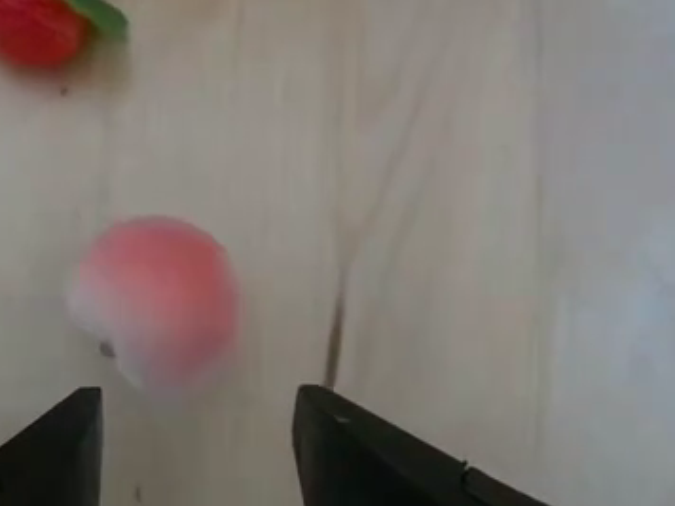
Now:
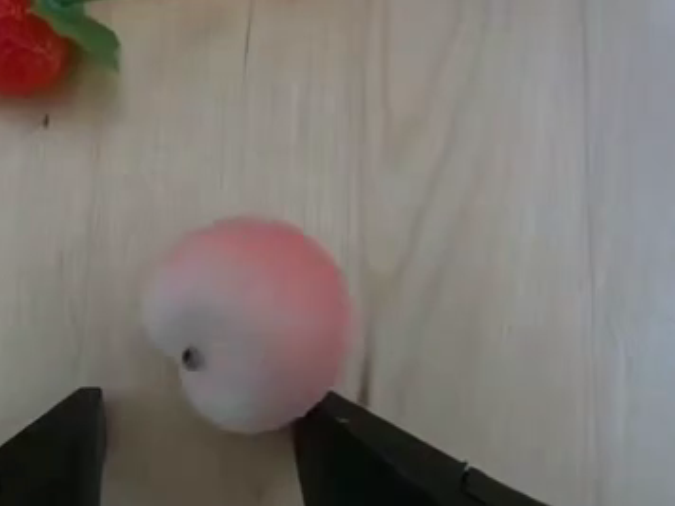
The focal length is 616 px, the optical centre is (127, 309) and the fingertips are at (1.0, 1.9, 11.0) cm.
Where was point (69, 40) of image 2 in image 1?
[85, 19]
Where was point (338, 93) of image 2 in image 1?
[317, 69]
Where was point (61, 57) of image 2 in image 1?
[78, 35]
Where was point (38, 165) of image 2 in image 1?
[55, 131]
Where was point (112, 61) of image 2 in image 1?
[123, 37]
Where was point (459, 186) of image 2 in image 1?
[420, 159]
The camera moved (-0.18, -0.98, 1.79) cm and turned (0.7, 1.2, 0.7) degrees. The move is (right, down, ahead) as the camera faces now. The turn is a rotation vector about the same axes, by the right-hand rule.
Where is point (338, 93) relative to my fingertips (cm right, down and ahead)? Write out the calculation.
In image 1: (317, 69)
Lens distortion: small
Corrected for the turn = (317, 69) rotated by (-0.7, -1.2, -0.7) degrees = (299, 77)
Disparity in x = 299 - 338 = -39 px
Pixels from centre = 299 - 127 = 172 px
Depth = (focal length · move right - pixels from centre · move ahead) / disparity = (616 · (-0.18) - 172 · 1.79) / (-39) = (-110.88 - 307.88) / (-39) = -418.76 / (-39) = 10.7 cm
Right of the camera = (x - centre x) · depth / focal length = (338 - 127) · 10.7 / 616 = 3.7 cm
Down from the camera = (y - centre y) · depth / focal length = (93 - 309) · 10.7 / 616 = -3.8 cm
Offset = (right, down, depth) - fingertips = (3.7, -3.8, 10.7) - (1.0, 1.9, 11.0) = (2.7, -5.7, -0.3) cm
Between the fingers? no
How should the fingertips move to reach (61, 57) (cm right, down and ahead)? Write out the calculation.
In image 1: (78, 35)
Lens distortion: small
Corrected for the turn = (78, 35) rotated by (-0.7, -1.2, -0.7) degrees = (62, 44)
Disparity in y = 44 - 57 = -13 px
Pixels from centre = 44 - 309 = -265 px
Depth = (focal length · move down - pixels from centre · move ahead) / disparity = (616 · (-0.98) - (-265) · 1.79) / (-13) = (-603.68 - (-474.35)) / (-13) = -129.33 / (-13) = 9.9 cm
Right of the camera = (x - centre x) · depth / focal length = (61 - 127) · 9.9 / 616 = -1.1 cm
Down from the camera = (y - centre y) · depth / focal length = (57 - 309) · 9.9 / 616 = -4.1 cm
Offset = (right, down, depth) - fingertips = (-1.1, -4.1, 9.9) - (1.0, 1.9, 11.0) = (-2.1, -6.0, -1.1) cm
Between the fingers? no
